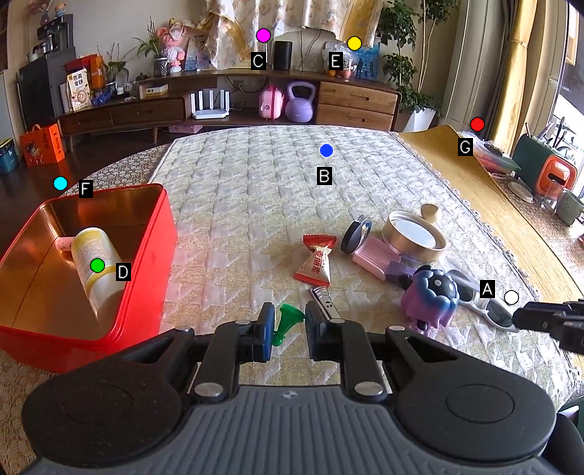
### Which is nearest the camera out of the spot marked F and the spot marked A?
The closer one is the spot marked A.

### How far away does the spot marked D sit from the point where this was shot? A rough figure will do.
Depth: 18 cm.

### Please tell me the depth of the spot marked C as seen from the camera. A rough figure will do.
It's roughly 137 cm from the lens.

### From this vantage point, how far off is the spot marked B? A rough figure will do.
It's 49 cm away.

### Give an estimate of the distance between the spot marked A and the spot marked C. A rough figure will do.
I get 183 cm.

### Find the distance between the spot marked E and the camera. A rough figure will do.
I'd say 140 cm.

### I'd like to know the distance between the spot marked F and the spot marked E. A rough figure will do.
roughly 212 cm

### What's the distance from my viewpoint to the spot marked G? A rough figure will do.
That's 139 cm.

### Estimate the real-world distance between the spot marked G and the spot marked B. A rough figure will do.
Somewhere around 162 cm.

